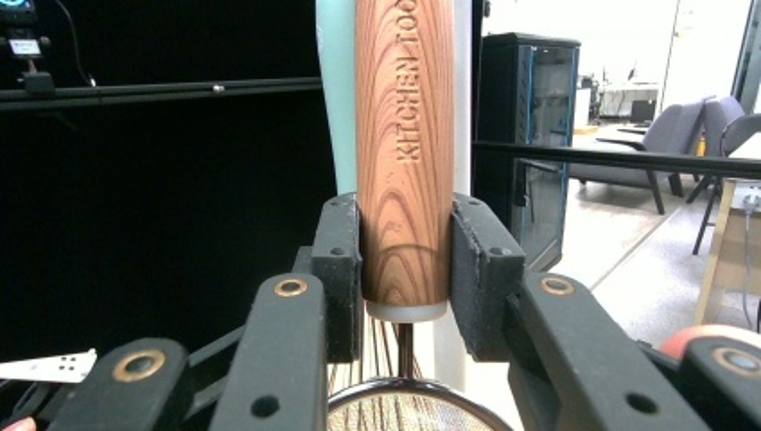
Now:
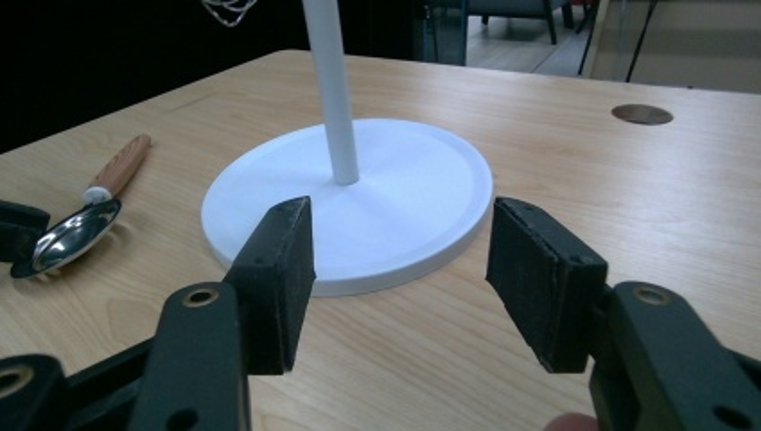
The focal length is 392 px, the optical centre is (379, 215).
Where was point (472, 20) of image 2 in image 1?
[572, 183]
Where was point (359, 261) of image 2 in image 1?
out of view
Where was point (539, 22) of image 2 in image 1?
[643, 190]
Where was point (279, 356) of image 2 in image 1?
on the gripper
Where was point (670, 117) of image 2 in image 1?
out of view
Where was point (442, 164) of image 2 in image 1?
out of view
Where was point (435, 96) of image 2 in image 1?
hidden
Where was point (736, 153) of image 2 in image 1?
out of view
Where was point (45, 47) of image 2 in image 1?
[203, 227]
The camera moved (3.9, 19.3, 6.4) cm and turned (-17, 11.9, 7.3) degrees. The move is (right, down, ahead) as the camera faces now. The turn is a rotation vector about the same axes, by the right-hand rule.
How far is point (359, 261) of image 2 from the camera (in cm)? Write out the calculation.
Match in image 1: out of view, so can't triangulate
Depth ≈ 21.8 cm
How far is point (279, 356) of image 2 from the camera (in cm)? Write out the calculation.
Match in image 1: it moves with the camera, so can't triangulate
Depth ≈ 7.6 cm
